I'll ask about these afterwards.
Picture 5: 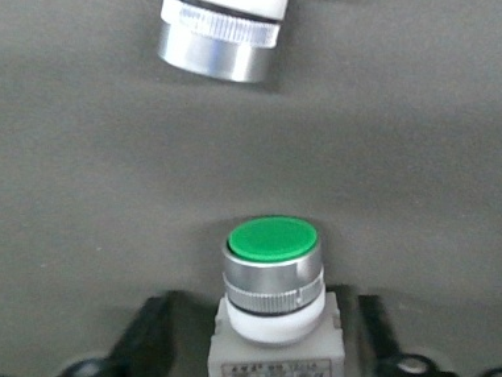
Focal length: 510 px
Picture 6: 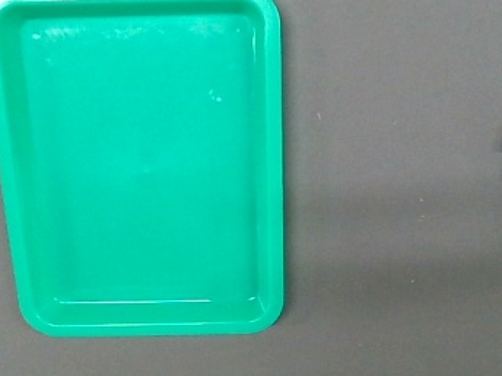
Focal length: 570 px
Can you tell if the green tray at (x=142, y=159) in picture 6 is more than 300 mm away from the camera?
Yes
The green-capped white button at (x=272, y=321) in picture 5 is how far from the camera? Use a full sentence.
Relative to the camera, the green-capped white button at (x=272, y=321) in picture 5 sits at a depth of 136 mm.
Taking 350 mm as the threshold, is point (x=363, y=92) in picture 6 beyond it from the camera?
Yes
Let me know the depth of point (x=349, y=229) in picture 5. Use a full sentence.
Point (x=349, y=229) in picture 5 sits 154 mm from the camera.
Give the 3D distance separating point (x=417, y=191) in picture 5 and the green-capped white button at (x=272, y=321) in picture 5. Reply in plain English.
Straight-line distance, point (x=417, y=191) in picture 5 to the green-capped white button at (x=272, y=321) in picture 5: 56 mm.
